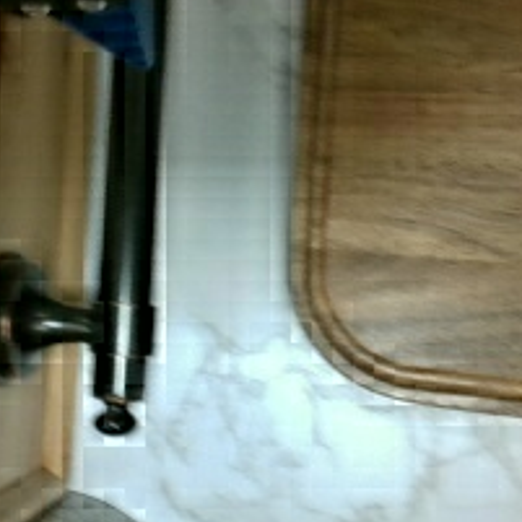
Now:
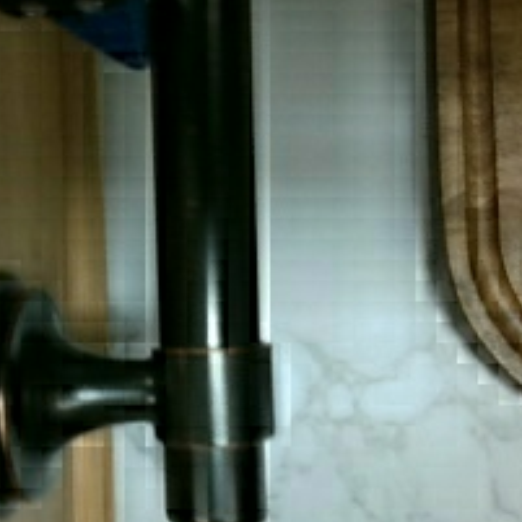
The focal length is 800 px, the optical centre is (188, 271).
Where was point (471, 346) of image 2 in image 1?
[308, 336]
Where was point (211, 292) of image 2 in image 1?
[125, 271]
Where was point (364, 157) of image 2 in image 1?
[255, 210]
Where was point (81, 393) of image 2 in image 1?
[51, 323]
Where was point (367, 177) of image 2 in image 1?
[256, 223]
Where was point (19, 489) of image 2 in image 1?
[11, 364]
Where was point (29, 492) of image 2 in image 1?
[17, 371]
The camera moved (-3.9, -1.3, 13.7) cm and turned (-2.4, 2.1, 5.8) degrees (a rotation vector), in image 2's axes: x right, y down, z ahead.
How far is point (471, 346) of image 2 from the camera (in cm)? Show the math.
In image 1: (308, 336)
Lens distortion: small
Corrected for the turn = (308, 336) rotated by (2.4, -2.1, -5.8) degrees = (282, 291)
Shift in x = 282 - 471 = -189 px
Pixels from centre = 282 - 188 = 94 px
Depth = (focal length · move right - pixels from centre · move ahead) / shift = (800 · (-3.9) - 94 · 13.7) / (-189) = (-3120 - 1287.8) / (-189) = -4407.8 / (-189) = 23.3 cm
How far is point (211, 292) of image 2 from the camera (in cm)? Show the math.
In image 1: (125, 271)
Lens distortion: small
Corrected for the turn = (125, 271) rotated by (2.4, -2.1, -5.8) degrees = (94, 245)
Shift in x = 94 - 211 = -117 px
Pixels from centre = 94 - 188 = -94 px
Depth = (focal length · move right - pixels from centre · move ahead) / shift = (800 · (-3.9) - (-94) · 13.7) / (-117) = (-3120 - (-1287.8)) / (-117) = -1832.2 / (-117) = 15.7 cm
